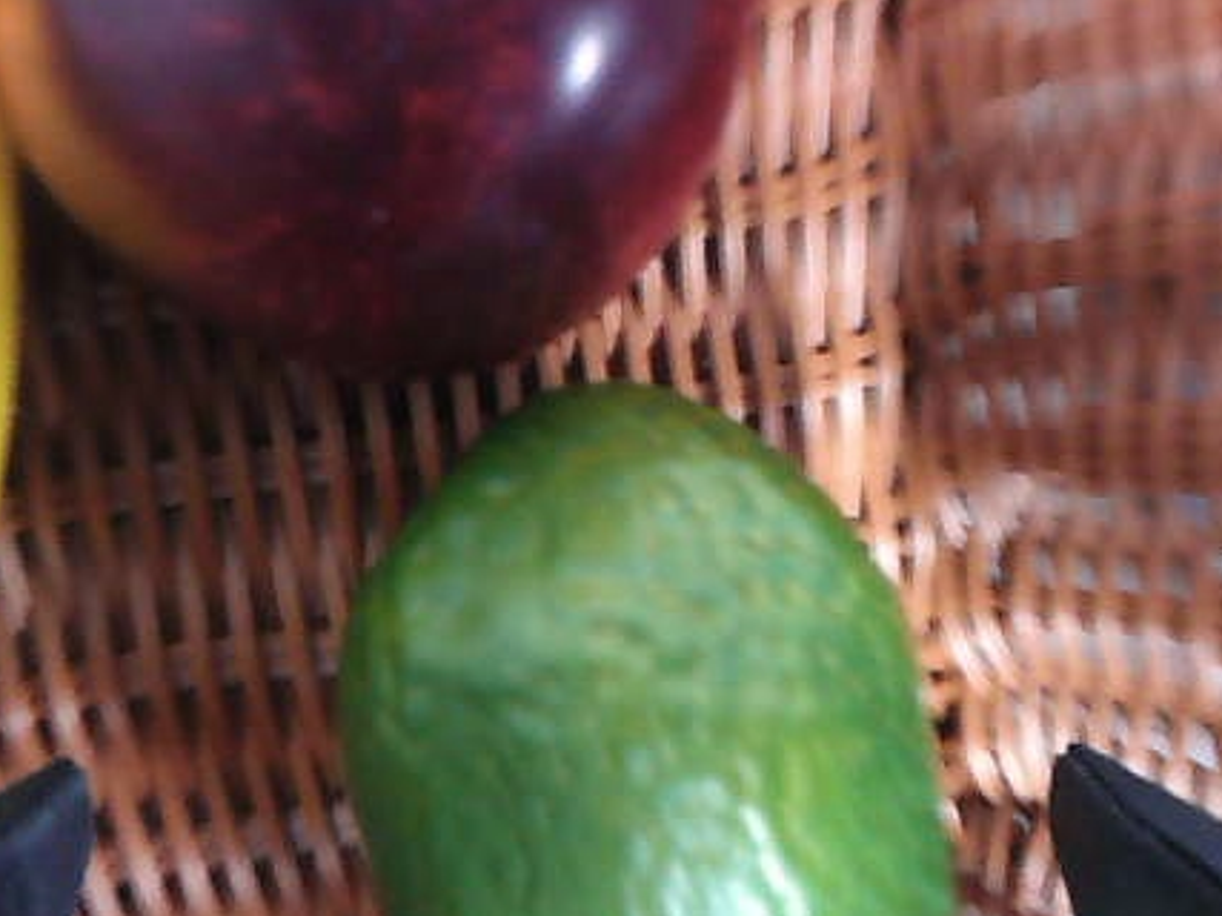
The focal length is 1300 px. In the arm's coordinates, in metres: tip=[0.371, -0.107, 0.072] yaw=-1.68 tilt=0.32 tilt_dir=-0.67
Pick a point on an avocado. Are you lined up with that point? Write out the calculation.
Avocado: pixel (642, 765)
Going straight down, the gripper lands at: (587, 789)
Offset right in the image ≈ 0.000 m
Offset up in the image ≈ 0.010 m
Image right, in the arm's axes = (cos(yaw), sin(yaw)) = (cos(-1.68), sin(-1.68)) = (-0.109, -0.994)
Image up, in the arm's axes = (-sin(yaw), cos(yaw)) = (0.994, -0.109)
Move = offset right * image right + offset up * image up = 0.000 * (-0.109, -0.994) + 0.010 * (0.994, -0.109) = (0.010, -0.001) m
Target = tip + move = (0.371, -0.107) + (0.010, -0.001) = (0.381, -0.108) m
Distance to move = sqrt(0.010^2 + (-0.001)^2) = 0.010 m
Lined up (within 0.02 m)? 0.010 < 0.02, so yes
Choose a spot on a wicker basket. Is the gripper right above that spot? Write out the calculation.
Wicker basket: pixel (1157, 304)
Going straight down, the gripper lands at: (587, 789)
Offset right in the image ≈ 0.065 m
Offset up in the image ≈ 0.046 m
Image right, in the arm's axes = (cos(yaw), sin(yaw)) = (cos(-1.68), sin(-1.68)) = (-0.109, -0.994)
Image up, in the arm's axes = (-sin(yaw), cos(yaw)) = (0.994, -0.109)
Move = offset right * image right + offset up * image up = 0.065 * (-0.109, -0.994) + 0.046 * (0.994, -0.109) = (0.039, -0.070) m
Target = tip + move = (0.371, -0.107) + (0.039, -0.070) = (0.410, -0.177) m
Distance to move = sqrt(0.039^2 + (-0.070)^2) = 0.080 m
Lined up (within 0.02 m)? 0.080 >= 0.02, so no
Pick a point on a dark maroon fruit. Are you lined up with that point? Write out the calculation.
Dark maroon fruit: pixel (387, 47)
Going straight down, the gripper lands at: (587, 789)
Offset right in the image ≈ -0.018 m
Offset up in the image ≈ 0.064 m
Image right, in the arm's axes = (cos(yaw), sin(yaw)) = (cos(-1.68), sin(-1.68)) = (-0.109, -0.994)
Image up, in the arm's axes = (-sin(yaw), cos(yaw)) = (0.994, -0.109)
Move = offset right * image right + offset up * image up = -0.018 * (-0.109, -0.994) + 0.064 * (0.994, -0.109) = (0.066, 0.011) m
Target = tip + move = (0.371, -0.107) + (0.066, 0.011) = (0.437, -0.096) m
Distance to move = sqrt(0.066^2 + 0.011^2) = 0.067 m
Lined up (within 0.02 m)? 0.067 >= 0.02, so no
